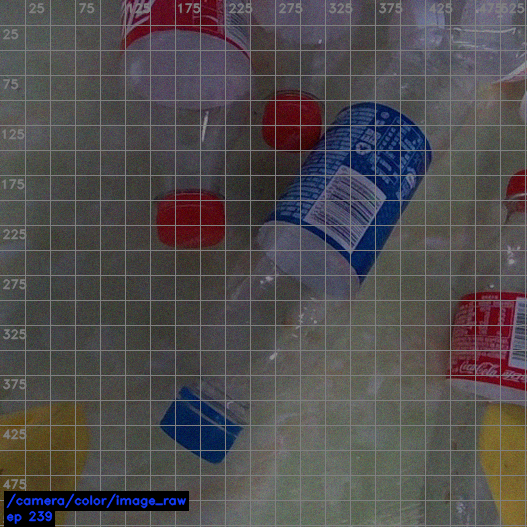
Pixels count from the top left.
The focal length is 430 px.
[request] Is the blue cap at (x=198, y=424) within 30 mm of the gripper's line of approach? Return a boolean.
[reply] False
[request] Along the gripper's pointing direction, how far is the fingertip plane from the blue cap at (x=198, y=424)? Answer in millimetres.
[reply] About 44 mm.
